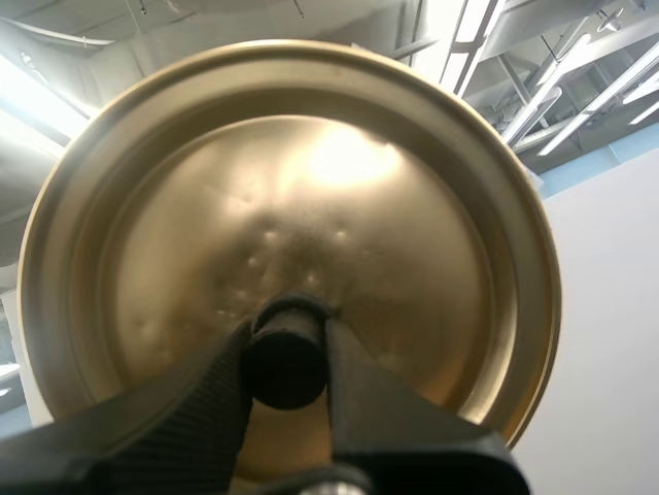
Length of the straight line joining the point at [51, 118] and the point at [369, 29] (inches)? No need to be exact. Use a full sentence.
Measured point to point, the point at [51, 118] and the point at [369, 29] are 57 in apart.
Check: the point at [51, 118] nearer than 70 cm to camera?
No.
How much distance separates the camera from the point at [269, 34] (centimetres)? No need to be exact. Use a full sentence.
Relative to the camera, the point at [269, 34] sits at a depth of 188 cm.
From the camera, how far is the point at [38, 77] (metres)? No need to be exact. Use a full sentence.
The camera sees the point at [38, 77] at a depth of 1.51 m.
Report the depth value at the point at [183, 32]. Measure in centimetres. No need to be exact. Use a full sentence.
In camera coordinates, the point at [183, 32] has a depth of 191 cm.
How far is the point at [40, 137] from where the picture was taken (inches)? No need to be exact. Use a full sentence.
Relative to the camera, the point at [40, 137] sits at a depth of 61 in.
